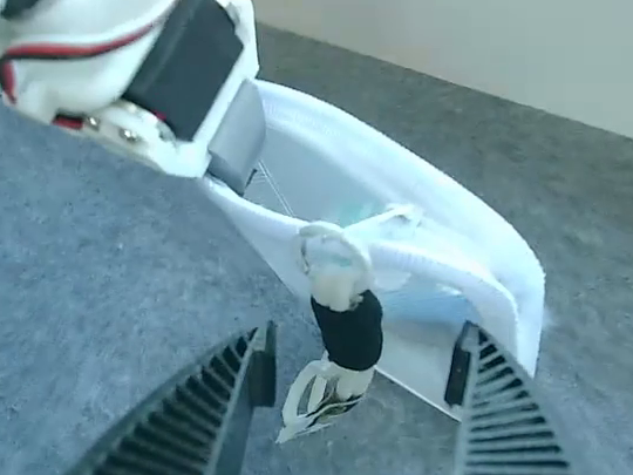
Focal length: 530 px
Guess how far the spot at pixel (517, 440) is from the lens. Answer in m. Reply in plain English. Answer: The estimated depth of the spot at pixel (517, 440) from the camera is 0.085 metres.
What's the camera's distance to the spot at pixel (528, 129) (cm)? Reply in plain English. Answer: The spot at pixel (528, 129) appears at a camera distance of 46.2 centimetres.
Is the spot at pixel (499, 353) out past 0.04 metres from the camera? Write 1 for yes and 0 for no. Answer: 1
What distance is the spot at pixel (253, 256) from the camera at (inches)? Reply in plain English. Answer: The distance from the camera to the spot at pixel (253, 256) is 15.6 inches.
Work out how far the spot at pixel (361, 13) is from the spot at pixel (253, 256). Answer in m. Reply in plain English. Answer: The spot at pixel (253, 256) lies at a distance from the spot at pixel (361, 13) of about 0.314 metres.
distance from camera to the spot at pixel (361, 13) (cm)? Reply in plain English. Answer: The distance between the lens and the spot at pixel (361, 13) is 55.9 centimetres.
